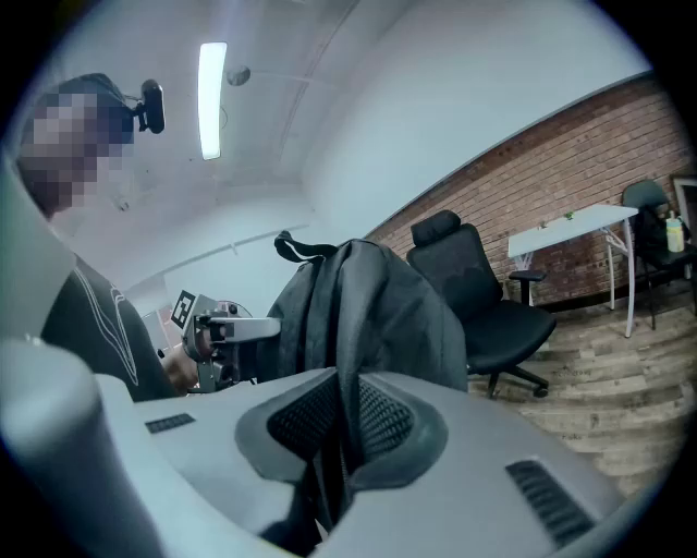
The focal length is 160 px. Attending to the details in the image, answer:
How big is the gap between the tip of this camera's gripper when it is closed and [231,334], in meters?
0.160

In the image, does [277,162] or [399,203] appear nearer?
[399,203]

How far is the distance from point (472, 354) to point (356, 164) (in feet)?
6.835

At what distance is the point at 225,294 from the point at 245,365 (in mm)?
2030

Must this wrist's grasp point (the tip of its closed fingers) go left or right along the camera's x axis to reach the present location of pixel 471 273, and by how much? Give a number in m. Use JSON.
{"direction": "right", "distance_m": 0.783}

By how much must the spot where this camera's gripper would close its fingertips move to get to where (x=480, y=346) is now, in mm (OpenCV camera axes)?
(646, 258, 539)

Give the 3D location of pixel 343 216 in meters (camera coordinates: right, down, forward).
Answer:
(-0.082, -0.926, 2.219)

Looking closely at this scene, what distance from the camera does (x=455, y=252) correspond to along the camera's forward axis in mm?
958

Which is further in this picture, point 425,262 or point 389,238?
point 389,238

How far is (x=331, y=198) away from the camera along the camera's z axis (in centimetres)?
225.0

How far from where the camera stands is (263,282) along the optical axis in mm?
1999

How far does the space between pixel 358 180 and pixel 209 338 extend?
2074 millimetres

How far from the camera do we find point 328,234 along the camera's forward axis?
8.723 feet

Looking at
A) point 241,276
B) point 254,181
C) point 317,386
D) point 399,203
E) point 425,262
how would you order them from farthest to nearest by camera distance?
point 254,181, point 241,276, point 399,203, point 425,262, point 317,386

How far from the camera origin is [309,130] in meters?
1.773

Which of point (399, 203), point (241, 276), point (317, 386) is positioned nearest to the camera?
point (317, 386)

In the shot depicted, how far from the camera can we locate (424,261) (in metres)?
1.020

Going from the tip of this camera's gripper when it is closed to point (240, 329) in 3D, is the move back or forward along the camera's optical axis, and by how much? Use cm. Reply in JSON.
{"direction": "forward", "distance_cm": 7.5}

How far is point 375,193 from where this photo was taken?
1703 millimetres

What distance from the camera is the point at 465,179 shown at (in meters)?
1.096

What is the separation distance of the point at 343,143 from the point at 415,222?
132.5 cm

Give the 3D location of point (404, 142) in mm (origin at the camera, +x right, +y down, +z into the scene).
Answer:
(507, -1288, 1203)

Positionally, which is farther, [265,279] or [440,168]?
[265,279]

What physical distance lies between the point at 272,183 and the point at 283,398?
3123mm

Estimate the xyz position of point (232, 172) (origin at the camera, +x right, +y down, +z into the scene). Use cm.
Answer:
(-170.4, -159.5, 183.6)

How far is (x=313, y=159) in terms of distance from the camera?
85.18 inches

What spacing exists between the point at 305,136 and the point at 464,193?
2196mm
